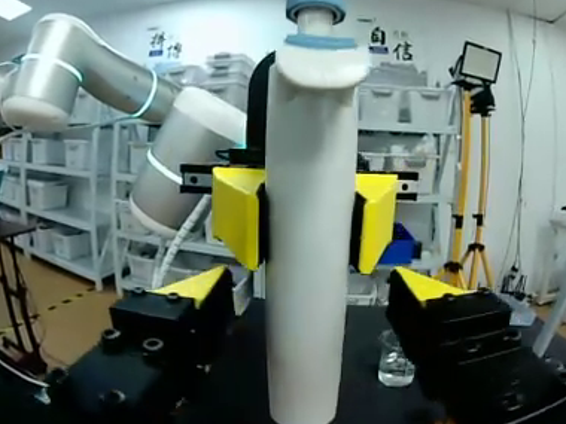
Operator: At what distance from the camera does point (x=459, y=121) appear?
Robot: 158 cm.
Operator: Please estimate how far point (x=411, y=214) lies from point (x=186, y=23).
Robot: 257 cm.
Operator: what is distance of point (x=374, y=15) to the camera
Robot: 212 cm.
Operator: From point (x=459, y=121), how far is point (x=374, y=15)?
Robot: 124 cm.
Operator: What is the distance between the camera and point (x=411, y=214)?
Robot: 226 cm.
